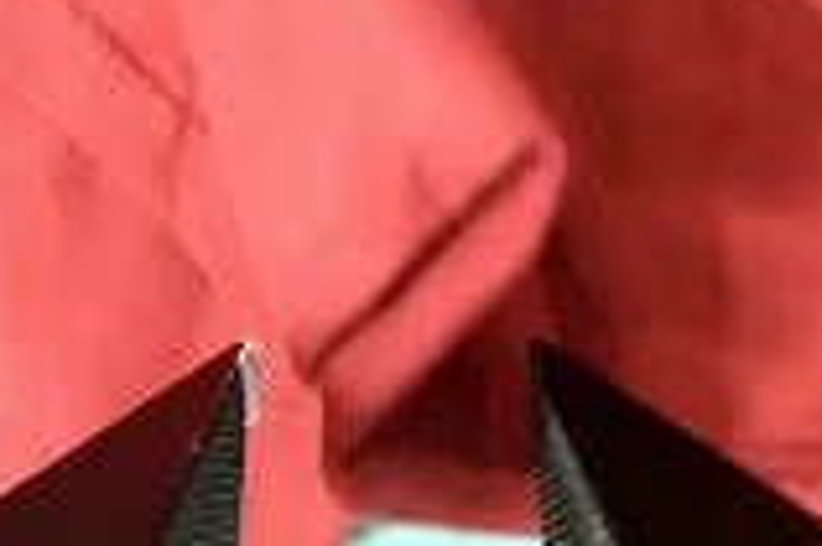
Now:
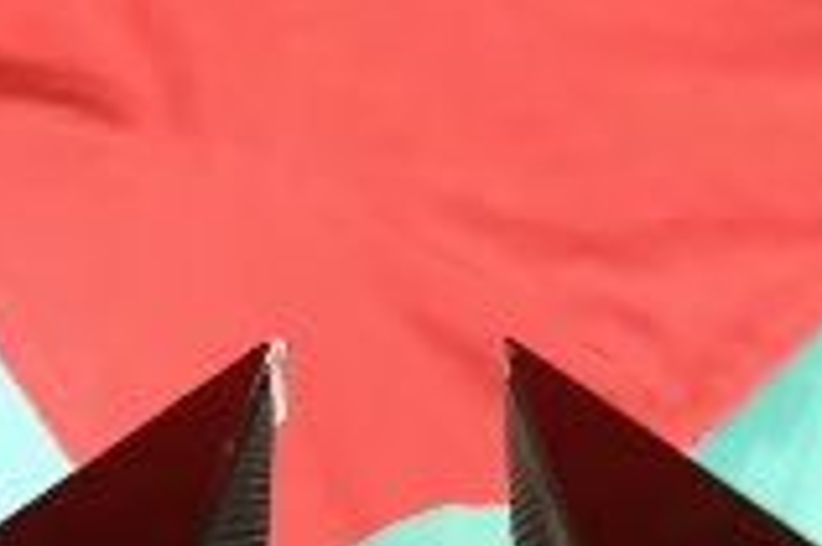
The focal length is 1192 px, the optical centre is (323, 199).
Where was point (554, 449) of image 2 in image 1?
on the gripper
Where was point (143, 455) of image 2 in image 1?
on the gripper
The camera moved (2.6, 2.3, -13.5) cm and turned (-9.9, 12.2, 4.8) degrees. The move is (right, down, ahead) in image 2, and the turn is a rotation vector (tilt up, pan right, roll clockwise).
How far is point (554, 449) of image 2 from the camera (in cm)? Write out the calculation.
Same point in image 1: it moves with the camera, so can't triangulate
Depth by eye ≈ 12.9 cm
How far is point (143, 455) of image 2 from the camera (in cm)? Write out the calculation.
Same point in image 1: it moves with the camera, so can't triangulate
Depth by eye ≈ 12.8 cm
